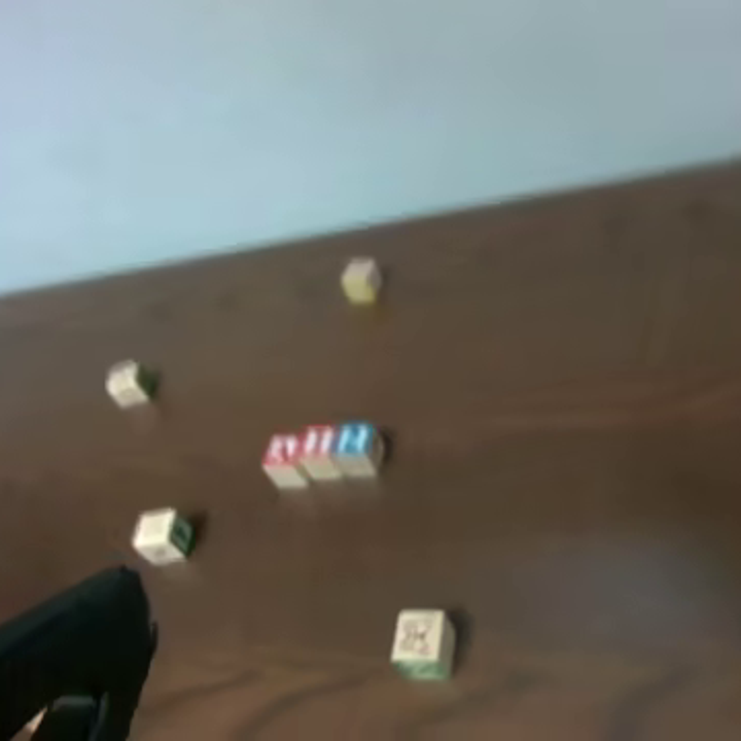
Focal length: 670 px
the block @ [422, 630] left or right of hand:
Left
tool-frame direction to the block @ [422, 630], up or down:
Down
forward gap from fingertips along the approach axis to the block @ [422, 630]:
23.1 cm
